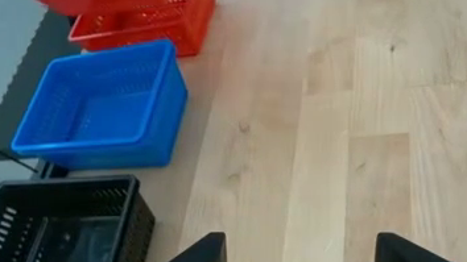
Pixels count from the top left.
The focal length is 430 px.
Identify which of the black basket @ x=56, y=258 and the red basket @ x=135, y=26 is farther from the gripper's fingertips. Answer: the red basket
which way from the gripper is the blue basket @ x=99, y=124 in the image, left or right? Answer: left
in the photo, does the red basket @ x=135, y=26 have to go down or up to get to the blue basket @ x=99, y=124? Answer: down
